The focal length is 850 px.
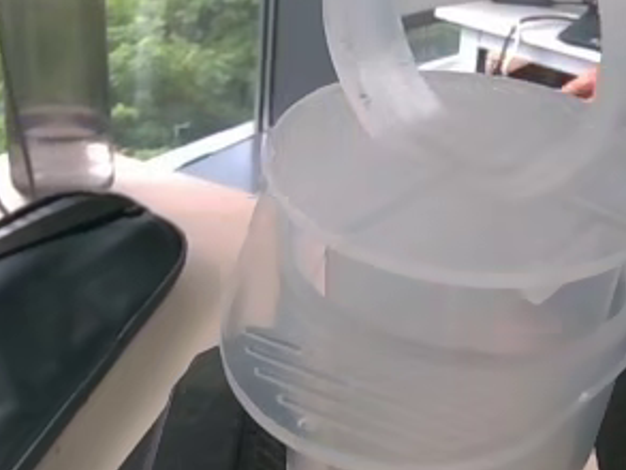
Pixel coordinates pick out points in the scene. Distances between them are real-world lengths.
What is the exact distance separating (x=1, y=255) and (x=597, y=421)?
0.38 metres

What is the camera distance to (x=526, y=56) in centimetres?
109.4

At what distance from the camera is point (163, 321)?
1.426 ft

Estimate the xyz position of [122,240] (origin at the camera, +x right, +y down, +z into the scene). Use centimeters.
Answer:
(-10.1, 0.4, 46.7)

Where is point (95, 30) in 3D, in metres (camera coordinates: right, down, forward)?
(-0.124, -0.116, 0.509)

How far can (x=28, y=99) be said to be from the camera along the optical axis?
50.5 centimetres

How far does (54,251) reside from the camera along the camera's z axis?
43.9cm

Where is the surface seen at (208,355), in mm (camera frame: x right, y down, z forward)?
(-11, 12, 88)

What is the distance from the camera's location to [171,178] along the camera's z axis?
2.048 ft

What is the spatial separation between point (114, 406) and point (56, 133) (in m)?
0.21

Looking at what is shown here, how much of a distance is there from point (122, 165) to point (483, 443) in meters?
0.58

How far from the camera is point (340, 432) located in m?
0.07

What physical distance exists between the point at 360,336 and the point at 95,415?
0.32 meters

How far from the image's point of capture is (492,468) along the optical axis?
78mm

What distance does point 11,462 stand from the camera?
323 millimetres

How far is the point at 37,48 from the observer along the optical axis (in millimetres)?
488
